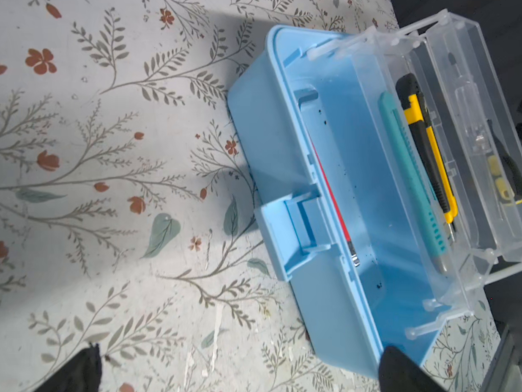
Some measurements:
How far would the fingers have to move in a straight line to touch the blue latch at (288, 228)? 11.3 cm.
